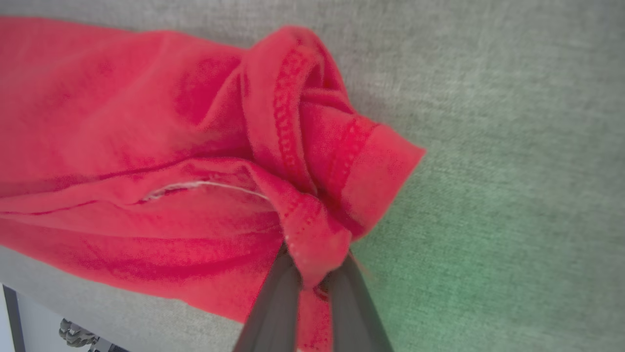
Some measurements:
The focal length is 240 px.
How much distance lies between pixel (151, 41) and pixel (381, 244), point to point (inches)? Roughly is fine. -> roughly 4 inches
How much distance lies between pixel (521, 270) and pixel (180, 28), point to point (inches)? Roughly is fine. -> roughly 6 inches
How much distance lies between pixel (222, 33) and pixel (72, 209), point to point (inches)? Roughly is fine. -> roughly 4 inches
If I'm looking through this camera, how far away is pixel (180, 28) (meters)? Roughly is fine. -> roughly 0.09 meters
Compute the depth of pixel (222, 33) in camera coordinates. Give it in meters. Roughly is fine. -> roughly 0.08 meters
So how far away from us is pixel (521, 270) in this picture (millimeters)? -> roughly 79 millimeters
